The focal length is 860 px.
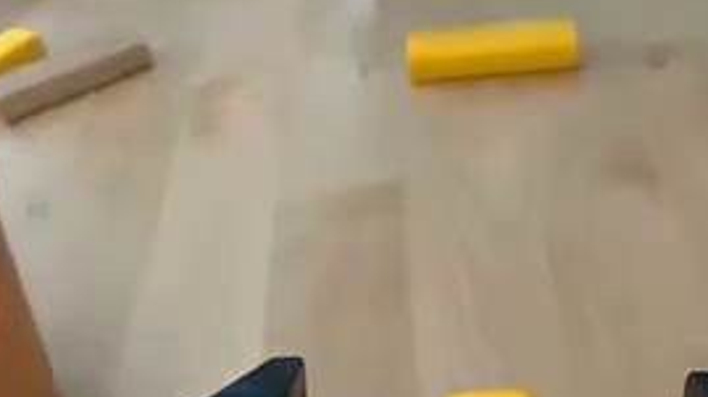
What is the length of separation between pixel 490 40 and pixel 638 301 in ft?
0.523

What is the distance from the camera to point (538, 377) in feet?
0.784

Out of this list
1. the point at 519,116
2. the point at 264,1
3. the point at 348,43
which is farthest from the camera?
the point at 264,1

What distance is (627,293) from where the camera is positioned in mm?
258

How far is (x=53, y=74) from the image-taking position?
428 mm

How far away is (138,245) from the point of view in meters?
0.325

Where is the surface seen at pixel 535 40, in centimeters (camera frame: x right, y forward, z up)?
(7.9, 36.8, 6.8)

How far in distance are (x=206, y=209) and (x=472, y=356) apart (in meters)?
0.132

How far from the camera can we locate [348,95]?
38.6 cm

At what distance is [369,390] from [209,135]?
17.1 centimetres

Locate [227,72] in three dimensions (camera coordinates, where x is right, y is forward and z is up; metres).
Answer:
(-0.059, 0.425, 0.060)

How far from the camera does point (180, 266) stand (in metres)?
0.311

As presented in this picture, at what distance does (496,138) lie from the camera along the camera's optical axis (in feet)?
1.116

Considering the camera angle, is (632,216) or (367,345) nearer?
(367,345)

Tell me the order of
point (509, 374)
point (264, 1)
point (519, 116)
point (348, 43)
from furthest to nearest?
point (264, 1) → point (348, 43) → point (519, 116) → point (509, 374)

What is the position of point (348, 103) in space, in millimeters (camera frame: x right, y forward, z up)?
(-1, 382, 41)

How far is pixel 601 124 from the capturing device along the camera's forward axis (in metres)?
0.334

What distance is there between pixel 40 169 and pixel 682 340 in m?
0.276

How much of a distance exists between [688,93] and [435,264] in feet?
0.452

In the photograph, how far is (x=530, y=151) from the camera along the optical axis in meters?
0.328

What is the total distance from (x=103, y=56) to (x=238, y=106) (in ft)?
0.273

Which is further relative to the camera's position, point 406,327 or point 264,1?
point 264,1
